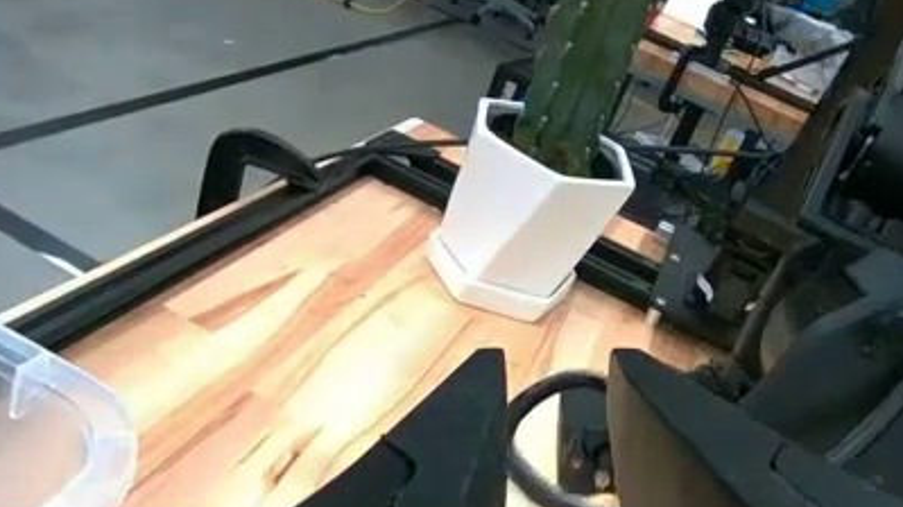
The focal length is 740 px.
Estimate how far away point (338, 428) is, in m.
0.441
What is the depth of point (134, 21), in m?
3.133
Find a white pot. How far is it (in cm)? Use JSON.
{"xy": [528, 216], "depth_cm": 55.0}
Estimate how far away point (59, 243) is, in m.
1.807
